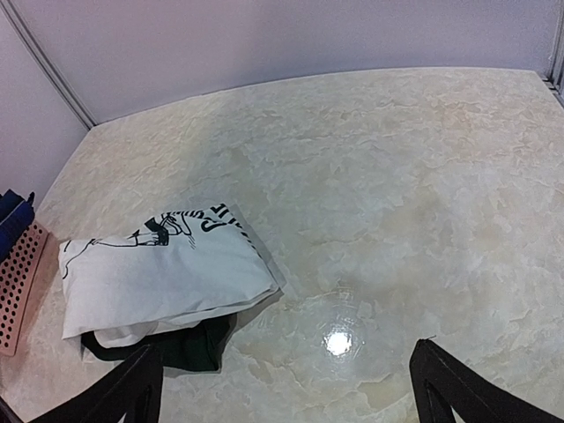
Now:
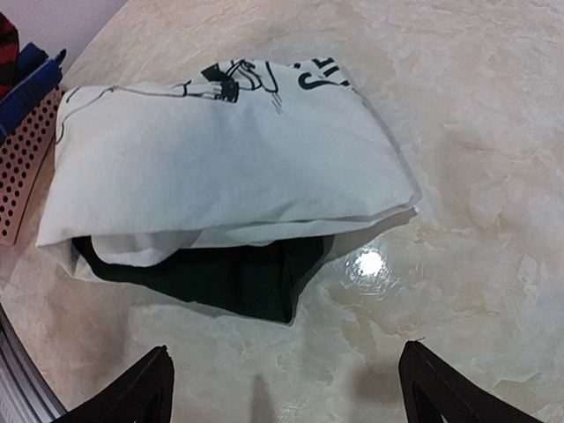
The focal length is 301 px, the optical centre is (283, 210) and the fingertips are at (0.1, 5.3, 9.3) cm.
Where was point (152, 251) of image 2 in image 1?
[132, 336]
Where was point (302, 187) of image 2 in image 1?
[207, 290]
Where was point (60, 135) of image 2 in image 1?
[65, 273]
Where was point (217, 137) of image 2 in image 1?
[159, 269]
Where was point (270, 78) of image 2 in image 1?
[185, 226]
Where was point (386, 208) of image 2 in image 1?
[257, 294]
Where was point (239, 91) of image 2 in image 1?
[169, 236]
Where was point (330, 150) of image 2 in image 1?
[222, 267]
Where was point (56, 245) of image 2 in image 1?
[74, 338]
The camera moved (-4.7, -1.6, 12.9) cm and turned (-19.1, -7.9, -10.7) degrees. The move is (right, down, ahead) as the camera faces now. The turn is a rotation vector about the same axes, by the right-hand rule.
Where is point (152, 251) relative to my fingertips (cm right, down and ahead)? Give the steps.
Same point in image 1: (132, 336)
Lens distortion: too large to triangulate
Depth ≈ 14.7 cm
Right of the camera ≈ -6.8 cm
Down from the camera ≈ 2.2 cm
From the fingertips = (right, down, depth) - fingertips = (-6.8, 2.2, 14.7) - (0.1, 5.3, 9.3) = (-6.9, -3.1, 5.4) cm
Between the fingers? no
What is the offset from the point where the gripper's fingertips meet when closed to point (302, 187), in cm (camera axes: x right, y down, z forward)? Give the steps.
Same point in image 1: (207, 290)
Lens distortion: too large to triangulate
Depth ≈ 15.7 cm
Right of the camera = (x - centre x) * depth / focal length = (302 - 283) * 15.7 / 301 = 1.0 cm
Down from the camera = (y - centre y) * depth / focal length = (187 - 210) * 15.7 / 301 = -1.2 cm
From the fingertips = (right, down, depth) - fingertips = (1.0, -1.2, 15.7) - (0.1, 5.3, 9.3) = (0.9, -6.5, 6.4) cm
Between the fingers? no
